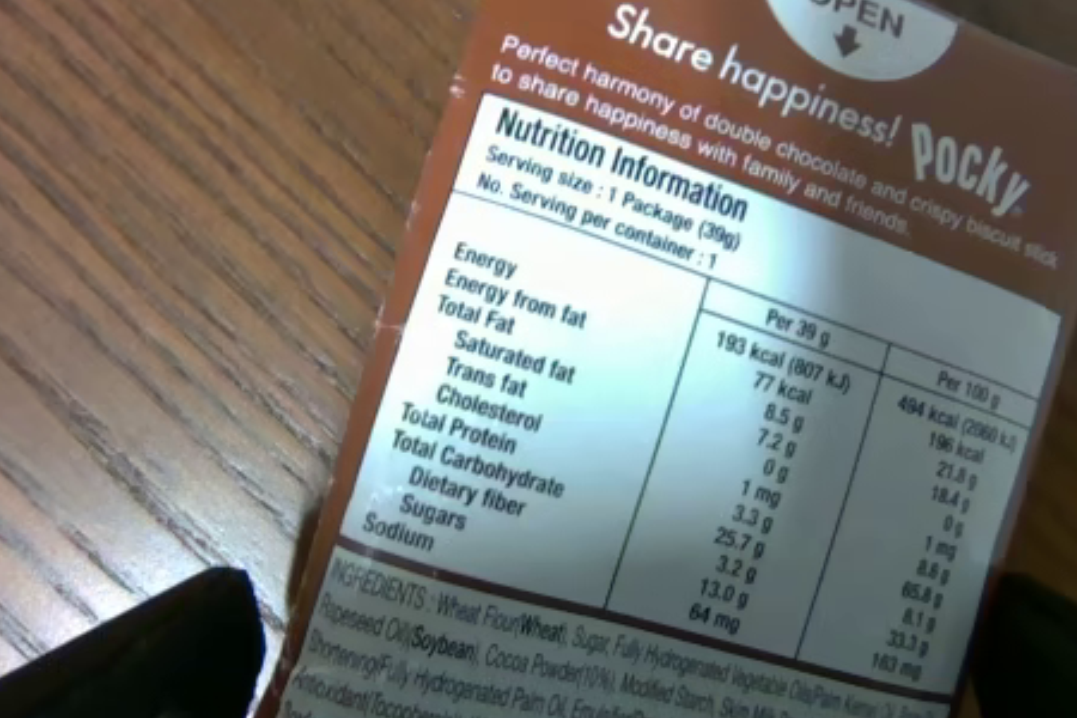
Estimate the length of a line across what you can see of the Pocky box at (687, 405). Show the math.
Physical size: about 7.5 cm
Endpoints: (384, 309), (1015, 510)
Size in pixels = sqrt((1015 - 384)^2 + (510 - 309)^2) = 662 px
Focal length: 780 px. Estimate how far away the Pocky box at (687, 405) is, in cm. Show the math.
Distance = focal length * physical size / size in pixels = 780 * 7.5 / 662 = 8.8 cm
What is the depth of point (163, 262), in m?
0.109
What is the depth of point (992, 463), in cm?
8.9
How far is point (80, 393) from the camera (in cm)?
10.7
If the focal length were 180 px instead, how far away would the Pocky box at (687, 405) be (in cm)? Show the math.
Distance = focal length * physical size / size in pixels = 180 * 7.5 / 662 = 2.0 cm
